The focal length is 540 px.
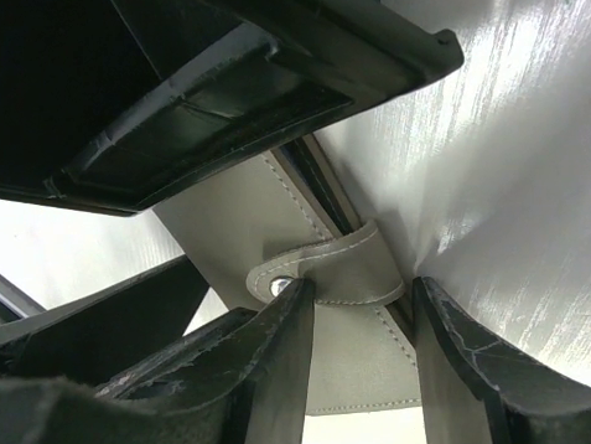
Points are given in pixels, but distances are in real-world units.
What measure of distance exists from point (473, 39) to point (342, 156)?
0.050m

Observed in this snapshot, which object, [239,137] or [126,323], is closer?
[239,137]

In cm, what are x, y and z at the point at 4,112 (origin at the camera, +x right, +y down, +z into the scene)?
(-7.1, -2.7, 14.3)

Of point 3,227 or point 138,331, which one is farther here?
point 3,227

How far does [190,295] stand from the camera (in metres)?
0.215

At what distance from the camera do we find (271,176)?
14.7cm

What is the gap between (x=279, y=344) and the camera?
0.319 feet

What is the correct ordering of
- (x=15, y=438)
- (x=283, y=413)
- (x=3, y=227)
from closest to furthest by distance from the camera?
1. (x=15, y=438)
2. (x=283, y=413)
3. (x=3, y=227)

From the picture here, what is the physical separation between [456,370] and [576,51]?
0.061 meters

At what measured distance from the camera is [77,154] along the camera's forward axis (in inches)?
5.51

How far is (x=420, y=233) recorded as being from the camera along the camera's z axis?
0.139 meters

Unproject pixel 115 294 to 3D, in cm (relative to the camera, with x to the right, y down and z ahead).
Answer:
(-6.3, 2.6, 20.1)

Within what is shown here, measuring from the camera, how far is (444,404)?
92 mm

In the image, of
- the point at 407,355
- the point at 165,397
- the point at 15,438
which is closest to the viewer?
the point at 15,438

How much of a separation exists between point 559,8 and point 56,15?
0.128 meters

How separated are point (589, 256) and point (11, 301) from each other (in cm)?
46.1

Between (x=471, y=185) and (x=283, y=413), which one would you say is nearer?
(x=283, y=413)

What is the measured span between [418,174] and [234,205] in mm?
60

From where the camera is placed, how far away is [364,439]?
217 millimetres

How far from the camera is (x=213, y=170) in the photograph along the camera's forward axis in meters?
0.131

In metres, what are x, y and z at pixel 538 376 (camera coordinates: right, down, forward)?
(0.036, 0.023, 0.075)

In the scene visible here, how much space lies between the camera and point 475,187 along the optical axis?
0.121m

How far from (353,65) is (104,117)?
0.098 meters
